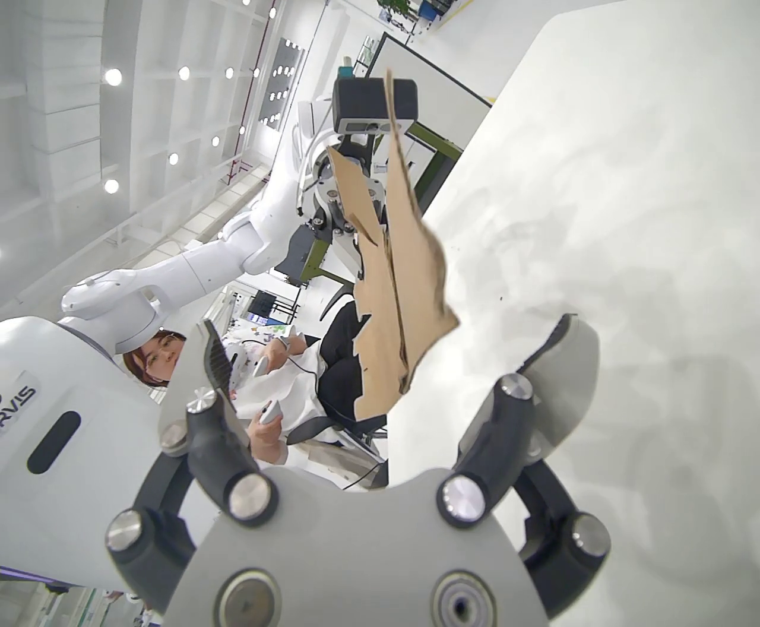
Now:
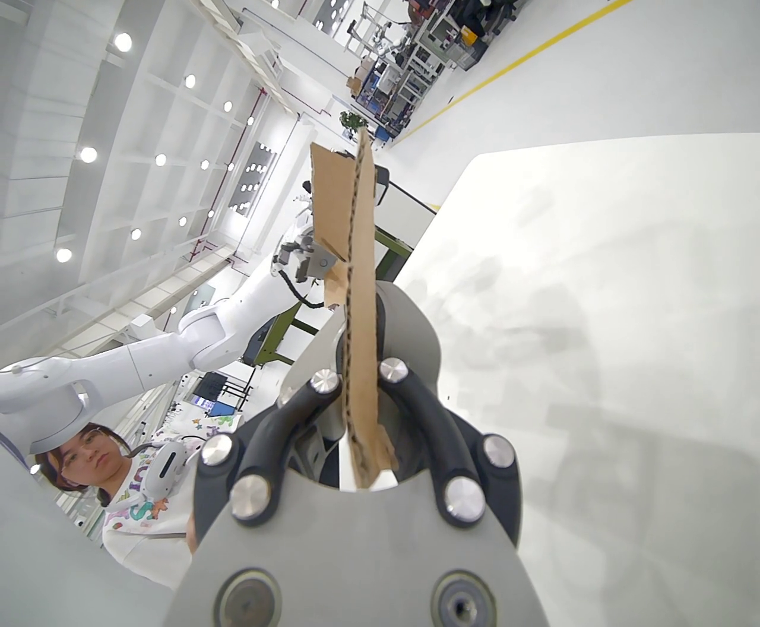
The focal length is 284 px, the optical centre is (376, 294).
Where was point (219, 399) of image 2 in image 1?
[271, 316]
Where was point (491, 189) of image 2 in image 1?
[565, 60]
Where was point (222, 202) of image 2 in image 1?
[252, 116]
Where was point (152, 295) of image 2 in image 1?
[198, 221]
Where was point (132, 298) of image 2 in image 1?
[181, 225]
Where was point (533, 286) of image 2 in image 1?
[611, 171]
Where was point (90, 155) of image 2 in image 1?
[115, 77]
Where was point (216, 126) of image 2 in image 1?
[236, 25]
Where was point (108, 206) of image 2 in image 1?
[143, 130]
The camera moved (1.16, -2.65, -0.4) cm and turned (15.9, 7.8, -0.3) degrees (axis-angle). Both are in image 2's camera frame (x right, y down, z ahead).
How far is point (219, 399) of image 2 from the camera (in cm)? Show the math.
Match in image 1: (271, 316)
Lens distortion: small
With the camera's turn undone = (271, 316) rotated by (-15.9, -7.8, 0.3) degrees = (215, 403)
Parallax in x = 215 - 219 = -4 px, too small to triangulate
Depth ≈ 398.5 cm
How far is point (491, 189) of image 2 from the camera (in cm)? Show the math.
Match in image 1: (565, 60)
Lens distortion: too large to triangulate
Depth ≈ 45.5 cm
